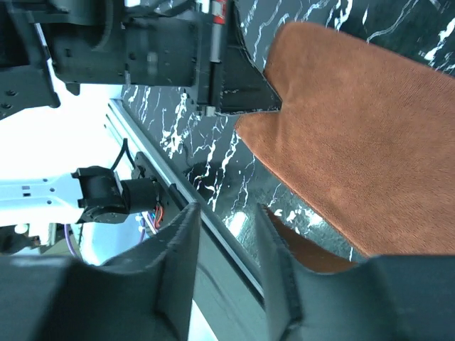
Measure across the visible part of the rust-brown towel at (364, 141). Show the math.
Physical span ≈ 15.0 cm
Edge pixels: (331, 223), (399, 56)
Span in the image = sqrt((399 - 331)^2 + (223 - 56)^2) = 180 px
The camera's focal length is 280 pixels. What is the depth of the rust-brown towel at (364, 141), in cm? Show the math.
Depth = focal length * physical span / span in the image = 280 * 15.0 / 180 = 23.3 cm
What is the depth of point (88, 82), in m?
0.22
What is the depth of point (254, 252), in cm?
35.8
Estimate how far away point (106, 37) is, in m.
0.20
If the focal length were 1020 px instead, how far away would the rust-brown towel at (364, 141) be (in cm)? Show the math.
Depth = focal length * physical span / span in the image = 1020 * 15.0 / 180 = 85.0 cm
